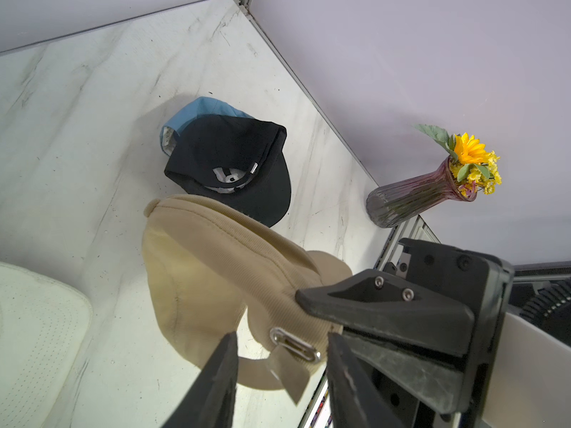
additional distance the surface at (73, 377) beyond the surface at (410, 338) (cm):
18.8
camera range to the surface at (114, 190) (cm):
37.2
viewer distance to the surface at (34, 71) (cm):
35.9
